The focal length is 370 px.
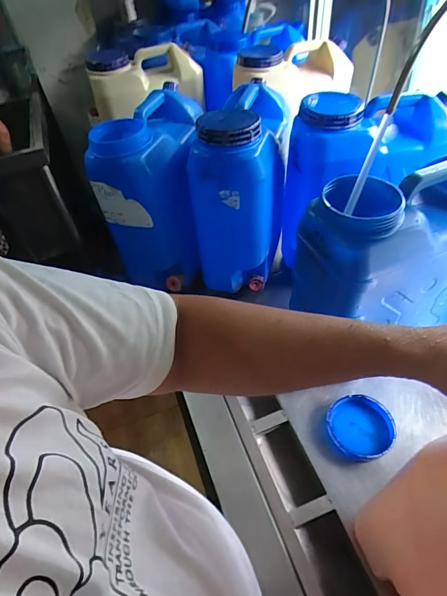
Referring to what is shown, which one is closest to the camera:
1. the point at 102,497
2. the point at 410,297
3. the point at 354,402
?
the point at 102,497

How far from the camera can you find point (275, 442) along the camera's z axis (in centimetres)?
89.3

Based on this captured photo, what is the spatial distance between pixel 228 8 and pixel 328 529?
1635mm

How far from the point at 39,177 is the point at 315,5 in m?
1.08

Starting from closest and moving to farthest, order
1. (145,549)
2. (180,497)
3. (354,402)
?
(145,549) < (180,497) < (354,402)

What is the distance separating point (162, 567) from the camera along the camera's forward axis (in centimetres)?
26.5

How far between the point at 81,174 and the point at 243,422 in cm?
134.3

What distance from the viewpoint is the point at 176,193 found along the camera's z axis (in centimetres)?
76.3

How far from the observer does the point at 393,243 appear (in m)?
0.51

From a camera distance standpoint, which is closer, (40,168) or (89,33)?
(40,168)

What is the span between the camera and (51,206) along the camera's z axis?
49.66 inches

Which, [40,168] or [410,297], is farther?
[40,168]

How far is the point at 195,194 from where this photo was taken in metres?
0.76

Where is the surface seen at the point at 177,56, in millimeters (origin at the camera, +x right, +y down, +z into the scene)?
(-133, -694, 1057)

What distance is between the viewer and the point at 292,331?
322 millimetres

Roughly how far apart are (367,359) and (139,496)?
0.696 feet

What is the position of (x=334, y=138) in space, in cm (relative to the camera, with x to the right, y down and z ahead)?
(20.4, -29.2, 67.6)

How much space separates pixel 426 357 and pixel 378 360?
0.04m

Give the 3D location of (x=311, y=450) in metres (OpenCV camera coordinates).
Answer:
(0.169, 0.291, 0.705)

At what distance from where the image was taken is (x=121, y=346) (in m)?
0.28

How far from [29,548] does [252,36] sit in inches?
51.97

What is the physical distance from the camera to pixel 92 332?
0.868ft
